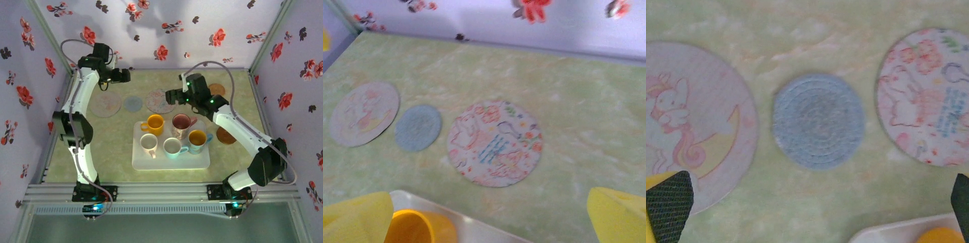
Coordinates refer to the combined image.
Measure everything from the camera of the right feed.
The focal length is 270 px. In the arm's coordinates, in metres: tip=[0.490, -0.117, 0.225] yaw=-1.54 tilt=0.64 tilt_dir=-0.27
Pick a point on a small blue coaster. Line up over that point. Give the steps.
Small blue coaster: at (818, 120)
Where the gripper would land: (781, 129)
Error right in the picture ≈ 0.040 m
Error up in the picture ≈ 0.009 m
Picture right, in the arm's axes = (cos(yaw), sin(yaw)) = (cos(-1.54), sin(-1.54)) = (0.031, -1.000)
Picture up, in the arm's axes = (-sin(yaw), cos(yaw)) = (1.000, 0.031)
Move = error right × picture right + error up × picture up = 0.040 × (0.031, -1.000) + 0.009 × (1.000, 0.031) = (0.010, -0.040) m
Goal = tip + move = (0.490, -0.117) + (0.010, -0.040) = (0.500, -0.157) m
Distance to move = √(0.010² + (-0.040)²) = 0.041 m
Already lined up (within 0.02 m)? 0.041 ≥ 0.02, so no
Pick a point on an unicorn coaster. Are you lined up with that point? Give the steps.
Unicorn coaster: at (666, 119)
Where the gripper would land: (781, 129)
Error right in the picture ≈ -0.118 m
Error up in the picture ≈ 0.010 m
Picture right, in the arm's axes = (cos(yaw), sin(yaw)) = (cos(-1.54), sin(-1.54)) = (0.031, -1.000)
Picture up, in the arm's axes = (-sin(yaw), cos(yaw)) = (1.000, 0.031)
Move = error right × picture right + error up × picture up = -0.118 × (0.031, -1.000) + 0.010 × (1.000, 0.031) = (0.006, 0.118) m
Goal = tip + move = (0.490, -0.117) + (0.006, 0.118) = (0.496, 0.001) m
Distance to move = √(0.006² + 0.118²) = 0.118 m
Lined up (within 0.02 m)? 0.118 ≥ 0.02, so no
